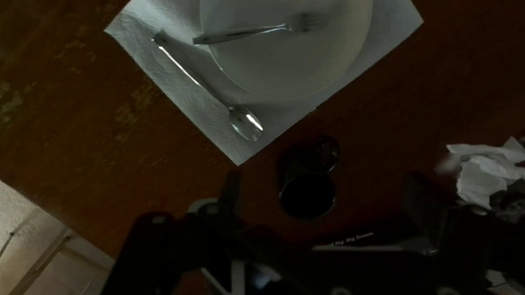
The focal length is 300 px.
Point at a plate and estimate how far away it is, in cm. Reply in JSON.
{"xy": [281, 64], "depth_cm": 43.1}
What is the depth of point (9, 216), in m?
1.504
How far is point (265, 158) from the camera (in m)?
0.509
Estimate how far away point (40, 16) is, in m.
0.406
